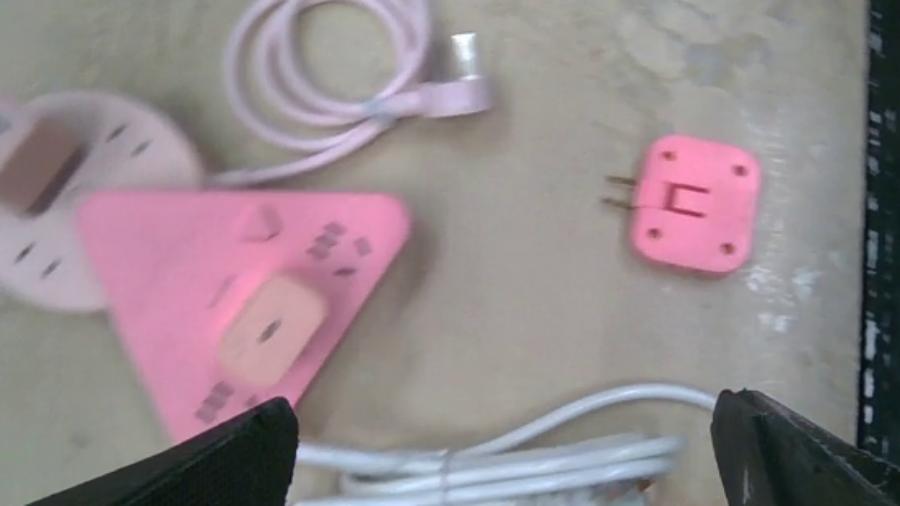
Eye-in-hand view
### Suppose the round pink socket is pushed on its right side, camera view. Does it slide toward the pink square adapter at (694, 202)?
no

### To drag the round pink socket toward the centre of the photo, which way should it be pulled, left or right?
right

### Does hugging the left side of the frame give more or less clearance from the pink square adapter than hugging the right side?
more

